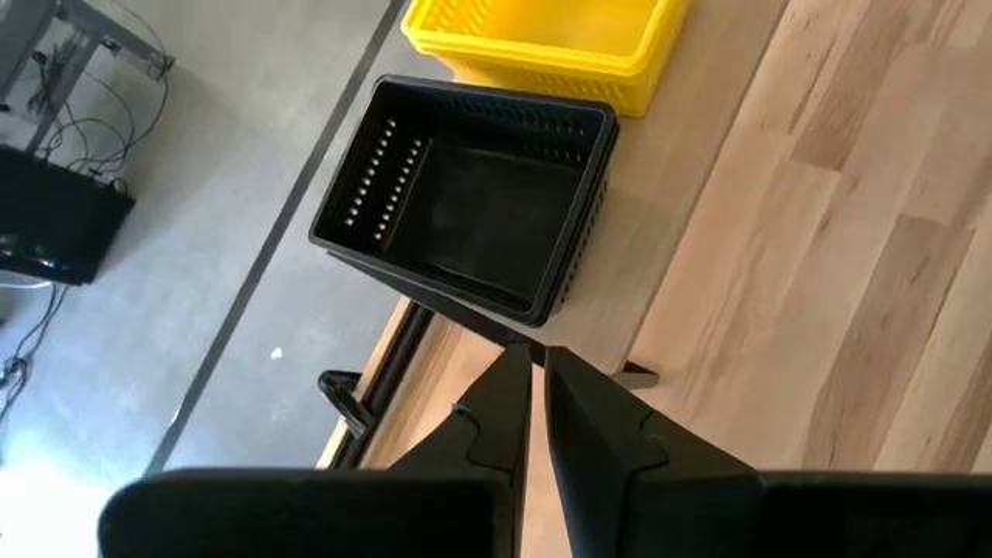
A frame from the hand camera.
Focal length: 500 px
The range from the camera to the yellow basket at (x=600, y=30) is 332mm.
The range from the camera to the black basket at (x=462, y=200) is 347mm.
Measured against the claw, the yellow basket at (x=600, y=30) lies right.
